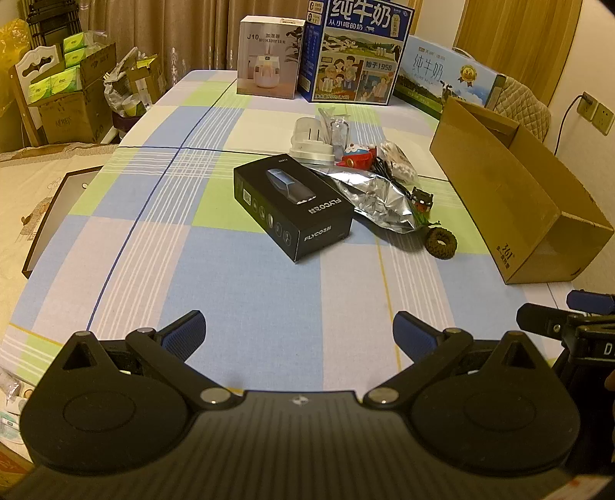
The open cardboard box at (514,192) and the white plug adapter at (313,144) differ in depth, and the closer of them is the open cardboard box.
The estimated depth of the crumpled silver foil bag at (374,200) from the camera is 0.346 metres.
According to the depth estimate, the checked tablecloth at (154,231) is 0.306 metres from the camera.
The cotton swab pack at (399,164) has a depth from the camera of 0.423 metres.
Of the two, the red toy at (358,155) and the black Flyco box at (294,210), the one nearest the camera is the black Flyco box.
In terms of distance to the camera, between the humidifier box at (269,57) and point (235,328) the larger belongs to the humidifier box at (269,57).
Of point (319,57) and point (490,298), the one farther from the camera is point (319,57).
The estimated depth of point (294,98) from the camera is 0.606 metres.
